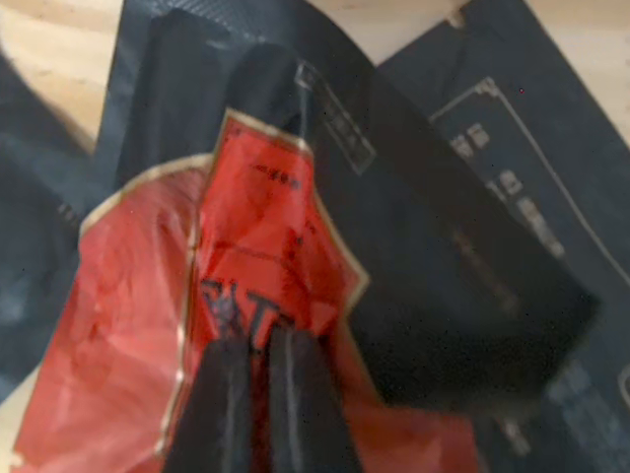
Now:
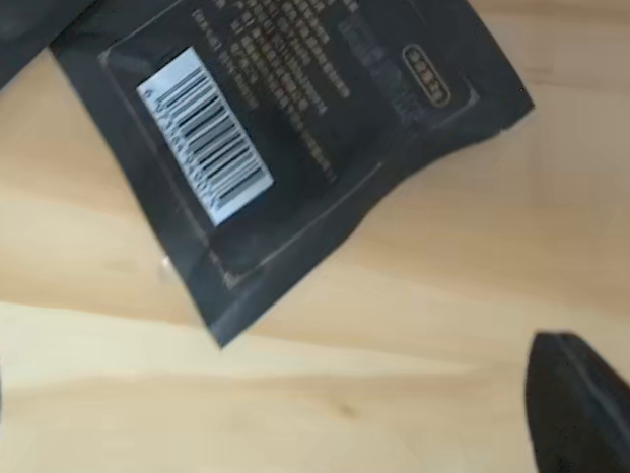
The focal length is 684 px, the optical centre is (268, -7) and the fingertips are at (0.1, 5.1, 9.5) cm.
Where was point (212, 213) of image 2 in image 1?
out of view
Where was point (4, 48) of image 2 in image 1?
[4, 340]
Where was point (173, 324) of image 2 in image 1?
out of view
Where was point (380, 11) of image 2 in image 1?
[576, 293]
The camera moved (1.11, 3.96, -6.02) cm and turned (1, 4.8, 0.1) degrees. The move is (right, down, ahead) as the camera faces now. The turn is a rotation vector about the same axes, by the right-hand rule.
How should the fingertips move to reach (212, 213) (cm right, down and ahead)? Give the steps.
Match in image 1: out of view, so can't triangulate
Estimated depth ≈ 15.6 cm
Right of the camera ≈ -1.3 cm
Down from the camera ≈ 4.7 cm
From the fingertips = (right, down, depth) - fingertips = (-1.3, 4.7, 15.6) - (0.1, 5.1, 9.5) = (-1.4, -0.4, 6.1) cm
Would closing now pinch that exact spot? no
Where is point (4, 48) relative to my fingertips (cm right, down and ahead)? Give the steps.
Match in image 1: (4, 340)
Lens distortion: small
With the camera's turn undone = (4, 340) rotated by (-1, -4.8, -0.1) degrees = (-66, 369)
Parallax in y = 369 - 48 = 321 px
Pixels from centre = 369 - (-7) = 376 px
Depth = (focal length · move down - pixels from centre · move ahead) / parallax = (684 · 3.96 - 376 · (-6.02)) / 321 = (2708.64 - (-2263.52)) / 321 = 4972.16 / 321 = 15.5 cm
Right of the camera = (x - centre x) · depth / focal length = (4 - 268) · 15.5 / 684 = -6.0 cm
Down from the camera = (y - centre y) · depth / focal length = (48 - (-7)) · 15.5 / 684 = 1.2 cm
From the fingertips = (right, down, depth) - fingertips = (-6.0, 1.2, 15.5) - (0.1, 5.1, 9.5) = (-6.1, -3.9, 6.0) cm
Would closing now pinch that exact spot? no
